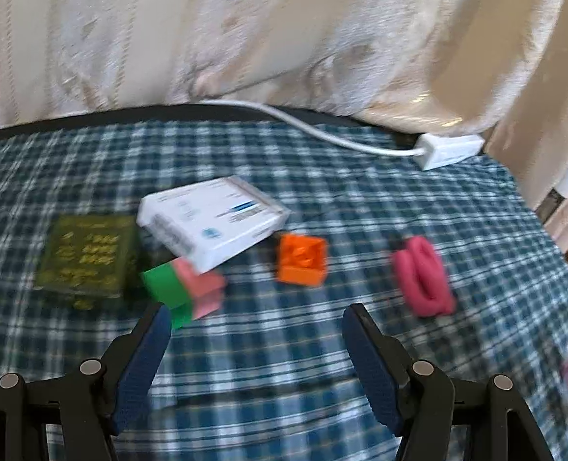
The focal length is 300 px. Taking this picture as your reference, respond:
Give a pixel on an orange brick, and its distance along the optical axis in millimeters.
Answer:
[302,260], 216 millimeters

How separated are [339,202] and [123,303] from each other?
0.217 meters

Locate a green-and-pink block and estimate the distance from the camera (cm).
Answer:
(182, 287), 17.1 cm

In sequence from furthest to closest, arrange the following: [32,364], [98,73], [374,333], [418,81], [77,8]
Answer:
[418,81] → [98,73] → [77,8] → [32,364] → [374,333]

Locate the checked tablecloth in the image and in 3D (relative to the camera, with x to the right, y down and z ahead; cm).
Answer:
(254, 409), at (-1.6, 10.8, 15.9)

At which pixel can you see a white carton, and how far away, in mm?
[211, 218], 192 mm

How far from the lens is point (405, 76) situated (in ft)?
1.273

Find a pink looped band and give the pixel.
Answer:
(423,277)

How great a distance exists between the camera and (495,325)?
23.6 cm

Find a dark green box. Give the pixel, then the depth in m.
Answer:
(86, 260), 0.164 m

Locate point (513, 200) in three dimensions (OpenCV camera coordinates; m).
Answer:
(0.395, -0.048, 0.407)

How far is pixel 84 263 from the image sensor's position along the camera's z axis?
163 mm

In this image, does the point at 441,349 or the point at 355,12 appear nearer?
the point at 441,349

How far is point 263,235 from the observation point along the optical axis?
22.9 centimetres

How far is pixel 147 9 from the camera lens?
0.243 metres

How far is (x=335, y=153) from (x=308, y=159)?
0.141ft

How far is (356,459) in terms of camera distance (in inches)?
5.78

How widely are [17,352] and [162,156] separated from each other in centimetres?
23.1

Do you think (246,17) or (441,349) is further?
(246,17)

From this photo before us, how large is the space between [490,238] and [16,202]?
537 millimetres

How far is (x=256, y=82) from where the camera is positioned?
1.147 feet

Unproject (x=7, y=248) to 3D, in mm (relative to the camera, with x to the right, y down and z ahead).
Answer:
(-234, 17, 178)

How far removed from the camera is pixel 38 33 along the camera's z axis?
0.200 metres
